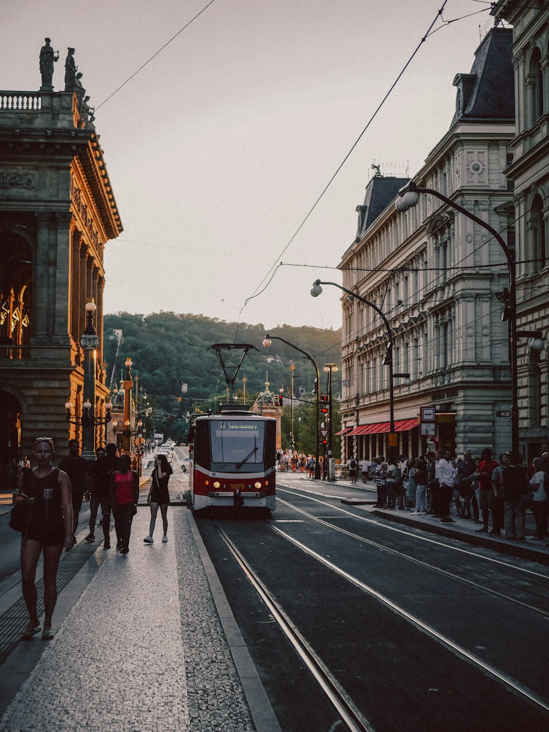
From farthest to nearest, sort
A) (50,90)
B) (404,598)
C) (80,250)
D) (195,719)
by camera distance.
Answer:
(80,250) > (50,90) > (404,598) > (195,719)

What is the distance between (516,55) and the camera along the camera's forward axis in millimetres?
30031

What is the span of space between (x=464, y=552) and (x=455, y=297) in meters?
29.1

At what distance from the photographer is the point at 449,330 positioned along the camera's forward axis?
45906 millimetres

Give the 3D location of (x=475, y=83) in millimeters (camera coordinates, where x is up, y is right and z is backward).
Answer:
(14535, 10354, -46000)

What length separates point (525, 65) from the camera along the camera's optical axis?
2933 centimetres

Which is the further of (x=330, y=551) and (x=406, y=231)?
(x=406, y=231)

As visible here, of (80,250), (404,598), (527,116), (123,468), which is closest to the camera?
(404,598)

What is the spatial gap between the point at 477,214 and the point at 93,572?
1378 inches

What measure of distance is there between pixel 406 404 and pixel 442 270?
9864 mm

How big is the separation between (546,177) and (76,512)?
17.5m

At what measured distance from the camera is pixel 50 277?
1663 inches

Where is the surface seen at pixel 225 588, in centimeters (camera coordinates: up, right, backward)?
(-291, -64, -1170)

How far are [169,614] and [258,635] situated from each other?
129cm

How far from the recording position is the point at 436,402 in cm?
4722

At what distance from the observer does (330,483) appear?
55938mm

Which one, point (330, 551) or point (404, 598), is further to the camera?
point (330, 551)

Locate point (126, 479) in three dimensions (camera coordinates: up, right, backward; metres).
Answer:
(-1.91, -2.49, -15.07)

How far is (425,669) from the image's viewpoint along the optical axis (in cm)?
723

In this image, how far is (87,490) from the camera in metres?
31.6

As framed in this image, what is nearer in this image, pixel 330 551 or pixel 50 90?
pixel 330 551

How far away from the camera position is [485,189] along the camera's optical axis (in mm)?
43469

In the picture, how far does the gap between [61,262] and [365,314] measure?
30062 mm
